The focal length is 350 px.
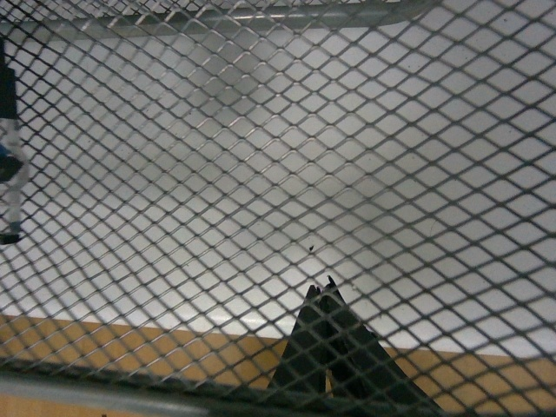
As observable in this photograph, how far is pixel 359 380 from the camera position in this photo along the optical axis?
6.7 cm

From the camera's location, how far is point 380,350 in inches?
2.93

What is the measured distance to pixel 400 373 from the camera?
0.07 metres

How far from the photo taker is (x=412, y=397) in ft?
0.20
